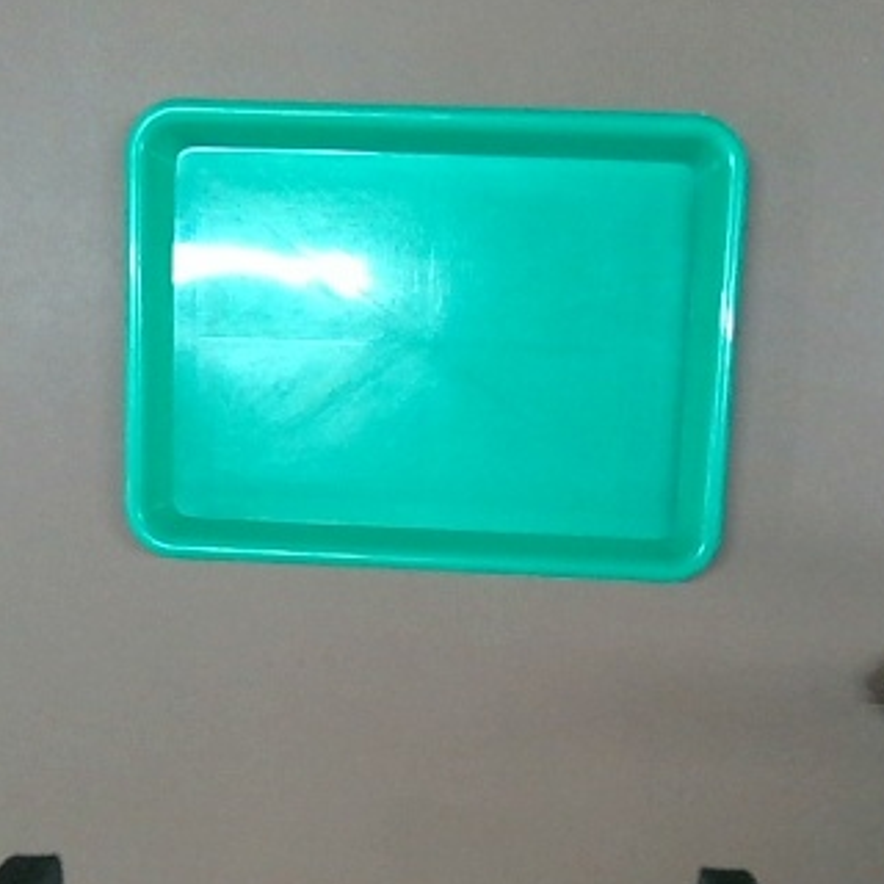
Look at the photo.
Quick check: width of the green tray?
Answer: 33.3 cm
What distance is the green tray from the camera at?
Answer: 61.1 cm
